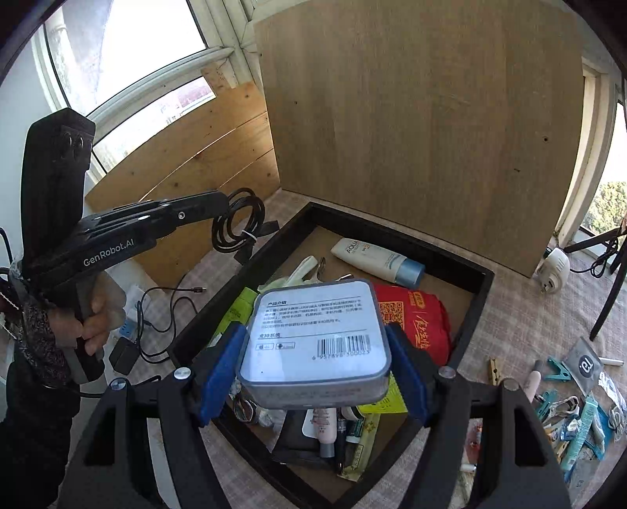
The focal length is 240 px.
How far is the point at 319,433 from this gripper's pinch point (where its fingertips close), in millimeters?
159

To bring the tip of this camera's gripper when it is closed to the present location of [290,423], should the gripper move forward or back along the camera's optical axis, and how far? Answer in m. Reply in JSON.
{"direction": "forward", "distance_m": 0.085}

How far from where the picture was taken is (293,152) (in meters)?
0.464

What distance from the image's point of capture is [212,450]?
0.760 ft

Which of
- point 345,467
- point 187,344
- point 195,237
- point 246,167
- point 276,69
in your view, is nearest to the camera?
point 345,467

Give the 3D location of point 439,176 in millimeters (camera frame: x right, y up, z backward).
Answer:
(179, 121, -298)

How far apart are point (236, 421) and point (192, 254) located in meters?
0.346

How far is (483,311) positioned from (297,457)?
29.5cm

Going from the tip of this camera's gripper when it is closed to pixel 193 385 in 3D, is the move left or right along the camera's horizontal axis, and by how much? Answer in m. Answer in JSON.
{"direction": "left", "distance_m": 0.044}

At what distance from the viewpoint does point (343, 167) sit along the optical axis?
40.8 cm

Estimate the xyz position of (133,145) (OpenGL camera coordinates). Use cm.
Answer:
(-35.2, 22.4, -33.1)

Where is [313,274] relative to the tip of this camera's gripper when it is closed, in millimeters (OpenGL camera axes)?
(-2, 16, -238)

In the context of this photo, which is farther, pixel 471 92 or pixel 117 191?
pixel 117 191

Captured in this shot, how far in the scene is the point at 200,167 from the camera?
0.429 m

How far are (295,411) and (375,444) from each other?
0.324 ft

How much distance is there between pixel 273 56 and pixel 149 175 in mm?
332

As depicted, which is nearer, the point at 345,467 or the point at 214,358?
the point at 214,358

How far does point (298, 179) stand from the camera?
503mm

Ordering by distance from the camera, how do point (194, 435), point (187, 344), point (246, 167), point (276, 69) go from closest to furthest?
point (194, 435), point (187, 344), point (276, 69), point (246, 167)

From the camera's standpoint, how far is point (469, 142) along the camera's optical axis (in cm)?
23.7

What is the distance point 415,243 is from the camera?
311 mm

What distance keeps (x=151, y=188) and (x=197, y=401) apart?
17.86 inches

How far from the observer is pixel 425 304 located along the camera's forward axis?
0.260 m

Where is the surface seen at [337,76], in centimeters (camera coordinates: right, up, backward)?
(3.7, 29.0, -29.7)

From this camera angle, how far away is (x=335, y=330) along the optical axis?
0.353 ft

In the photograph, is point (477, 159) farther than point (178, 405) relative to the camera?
Yes

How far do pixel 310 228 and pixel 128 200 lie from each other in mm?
361
